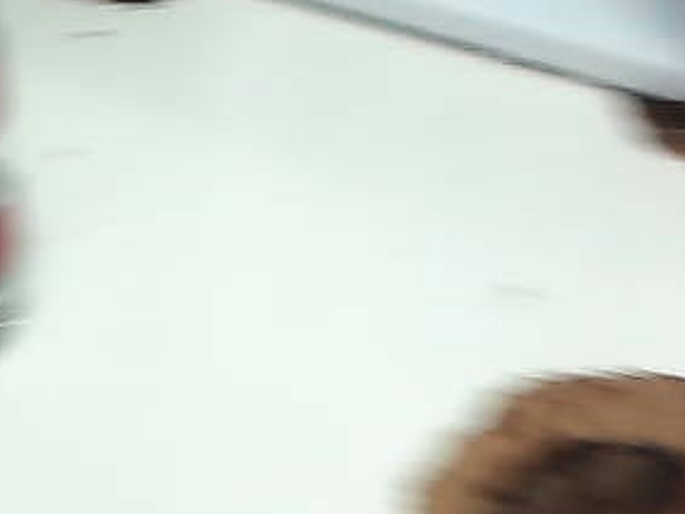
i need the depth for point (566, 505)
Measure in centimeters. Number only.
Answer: 28.8
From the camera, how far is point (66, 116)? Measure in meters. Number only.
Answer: 0.419
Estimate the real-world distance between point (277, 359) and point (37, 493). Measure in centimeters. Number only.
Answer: 8.1
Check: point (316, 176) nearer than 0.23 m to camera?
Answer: No
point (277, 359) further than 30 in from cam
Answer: No
